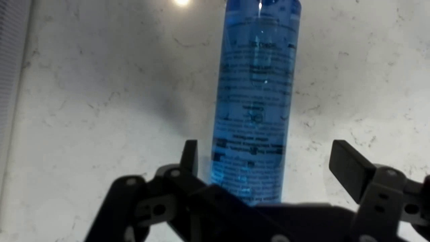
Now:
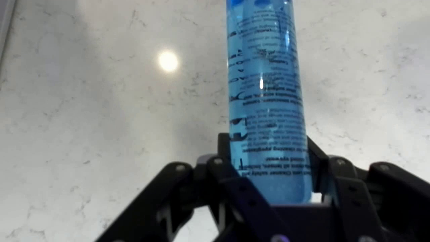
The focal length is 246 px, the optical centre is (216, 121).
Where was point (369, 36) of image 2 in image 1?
out of view
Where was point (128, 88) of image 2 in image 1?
[200, 90]
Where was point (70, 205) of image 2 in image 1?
hidden
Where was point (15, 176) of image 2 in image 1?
[59, 180]
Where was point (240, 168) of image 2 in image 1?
moved
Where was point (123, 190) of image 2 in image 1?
hidden
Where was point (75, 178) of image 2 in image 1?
hidden
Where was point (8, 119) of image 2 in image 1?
[47, 108]
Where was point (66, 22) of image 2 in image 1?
out of view
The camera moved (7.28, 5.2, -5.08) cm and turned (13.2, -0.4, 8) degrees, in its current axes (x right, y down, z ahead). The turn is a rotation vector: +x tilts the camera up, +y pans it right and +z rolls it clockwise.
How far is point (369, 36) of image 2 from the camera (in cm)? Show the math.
Match in image 1: out of view, so can't triangulate
Depth by eye ~ 23.8 cm
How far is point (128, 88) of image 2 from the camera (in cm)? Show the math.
Match in image 1: (200, 90)
Lens distortion: small
Corrected for the turn = (200, 90) rotated by (-13.2, 0.4, -8) degrees = (202, 149)
Shift in x = 202 - 128 = 74 px
Pixels from centre = 202 - 216 = -14 px
Depth = (focal length * move right - pixels from centre * move ahead) / shift = (246 * 7.28 - (-14) * (-5.08)) / 74 = (1790.88 - 71.12) / 74 = 1719.76 / 74 = 23.2 cm
